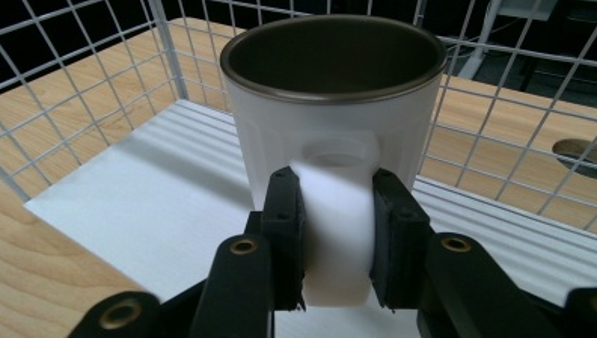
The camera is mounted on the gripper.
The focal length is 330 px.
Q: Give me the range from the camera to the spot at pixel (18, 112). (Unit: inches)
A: 13.5 in
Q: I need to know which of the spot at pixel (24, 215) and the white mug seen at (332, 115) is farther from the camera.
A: the spot at pixel (24, 215)
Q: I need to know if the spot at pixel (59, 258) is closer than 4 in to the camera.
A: no
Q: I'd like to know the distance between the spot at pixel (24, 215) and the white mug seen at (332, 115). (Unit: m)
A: 0.268 m
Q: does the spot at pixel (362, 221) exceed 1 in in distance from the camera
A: yes
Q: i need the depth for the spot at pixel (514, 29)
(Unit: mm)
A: 1736 mm
